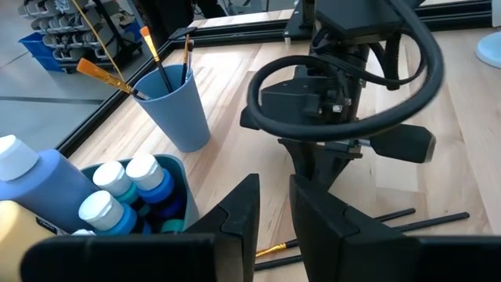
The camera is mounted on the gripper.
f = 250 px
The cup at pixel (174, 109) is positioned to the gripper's left.
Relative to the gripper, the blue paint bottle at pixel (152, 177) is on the left.
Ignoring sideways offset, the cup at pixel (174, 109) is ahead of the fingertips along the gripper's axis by 21 centimetres.
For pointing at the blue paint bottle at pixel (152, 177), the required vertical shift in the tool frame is down.
